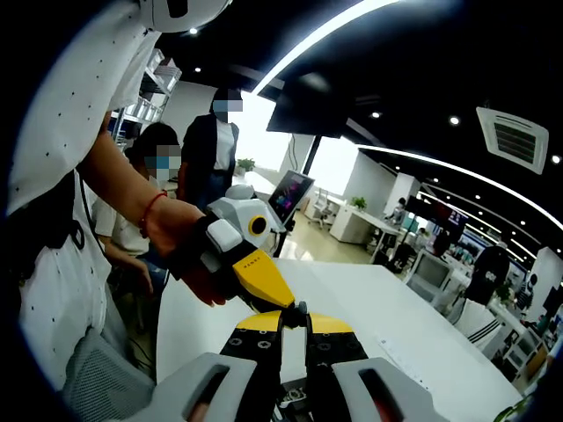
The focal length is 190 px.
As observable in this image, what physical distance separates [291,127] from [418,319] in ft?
3.496

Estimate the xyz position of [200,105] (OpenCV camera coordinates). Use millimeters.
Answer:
(-2025, -2642, 3226)

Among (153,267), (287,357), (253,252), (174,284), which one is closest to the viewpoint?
(253,252)

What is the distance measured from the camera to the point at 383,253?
3.926 meters

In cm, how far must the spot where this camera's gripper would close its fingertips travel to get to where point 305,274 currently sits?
60.1

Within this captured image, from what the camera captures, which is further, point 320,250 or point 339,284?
point 320,250

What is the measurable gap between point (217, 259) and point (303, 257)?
261.4 centimetres

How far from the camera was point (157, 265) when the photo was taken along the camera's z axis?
0.737 metres

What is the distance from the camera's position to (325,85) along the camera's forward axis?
2.082 ft

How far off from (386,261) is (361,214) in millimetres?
1303

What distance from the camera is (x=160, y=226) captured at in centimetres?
18.8

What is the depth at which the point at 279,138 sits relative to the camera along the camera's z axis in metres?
4.258

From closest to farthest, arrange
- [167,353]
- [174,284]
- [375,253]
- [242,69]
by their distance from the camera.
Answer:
[167,353], [174,284], [242,69], [375,253]

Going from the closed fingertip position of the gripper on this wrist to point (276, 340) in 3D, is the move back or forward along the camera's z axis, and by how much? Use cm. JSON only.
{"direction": "back", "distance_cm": 5.1}

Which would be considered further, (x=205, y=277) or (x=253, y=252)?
(x=205, y=277)

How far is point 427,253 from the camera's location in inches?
60.13

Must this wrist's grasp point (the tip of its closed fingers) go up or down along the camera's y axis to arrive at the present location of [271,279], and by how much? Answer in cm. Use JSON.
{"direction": "up", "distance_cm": 2.4}

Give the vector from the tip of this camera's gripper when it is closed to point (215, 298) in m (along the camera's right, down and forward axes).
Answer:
(-0.090, 0.025, 0.067)

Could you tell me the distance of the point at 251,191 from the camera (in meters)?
0.242

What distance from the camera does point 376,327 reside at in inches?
20.18

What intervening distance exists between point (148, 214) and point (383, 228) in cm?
376.4

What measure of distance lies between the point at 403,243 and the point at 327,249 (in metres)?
1.827

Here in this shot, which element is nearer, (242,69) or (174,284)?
(174,284)

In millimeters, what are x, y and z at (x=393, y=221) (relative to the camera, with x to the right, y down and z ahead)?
(2430, -35, 3926)

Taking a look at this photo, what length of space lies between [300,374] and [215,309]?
0.245 metres

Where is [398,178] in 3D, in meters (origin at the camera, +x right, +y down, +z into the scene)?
(3.677, -1.540, 5.437)

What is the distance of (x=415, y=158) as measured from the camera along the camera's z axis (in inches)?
164.06
